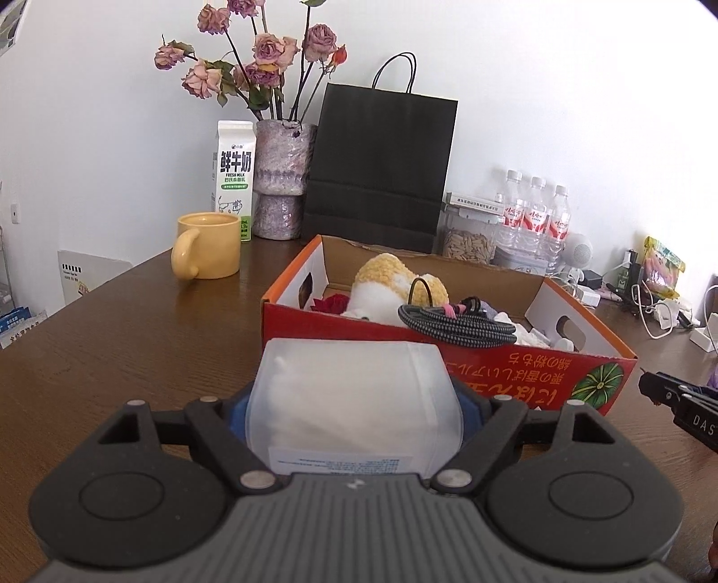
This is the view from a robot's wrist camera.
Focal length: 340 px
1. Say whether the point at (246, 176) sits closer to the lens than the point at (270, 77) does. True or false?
false
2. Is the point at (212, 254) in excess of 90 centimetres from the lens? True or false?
false
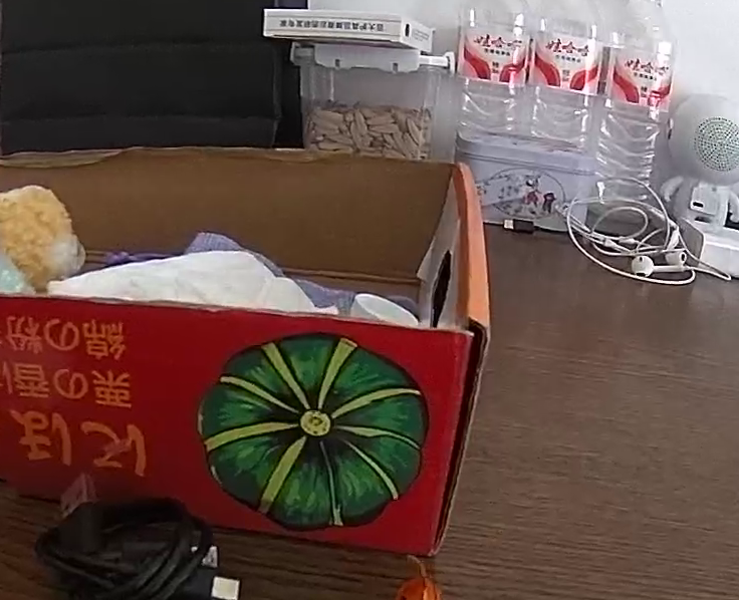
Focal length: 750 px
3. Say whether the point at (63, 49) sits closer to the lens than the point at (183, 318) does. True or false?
false
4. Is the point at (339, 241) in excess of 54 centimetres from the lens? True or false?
false
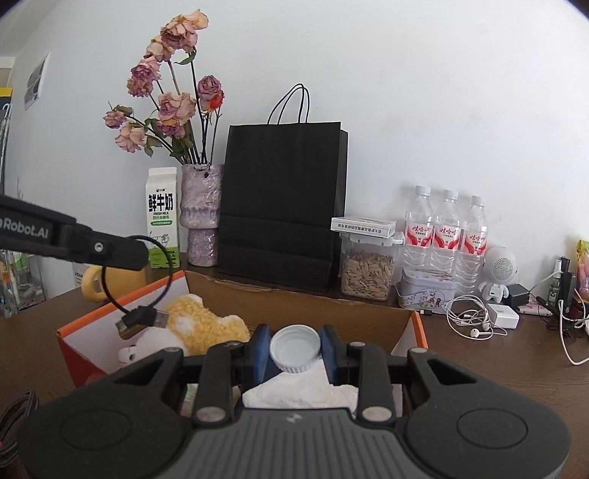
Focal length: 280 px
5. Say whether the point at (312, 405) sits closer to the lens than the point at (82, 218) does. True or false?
true
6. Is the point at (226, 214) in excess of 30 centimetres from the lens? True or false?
true
